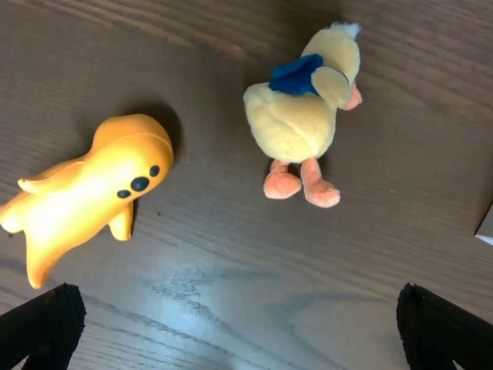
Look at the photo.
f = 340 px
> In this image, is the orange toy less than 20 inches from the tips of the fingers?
Yes
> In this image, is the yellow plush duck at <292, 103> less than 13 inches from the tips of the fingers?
Yes
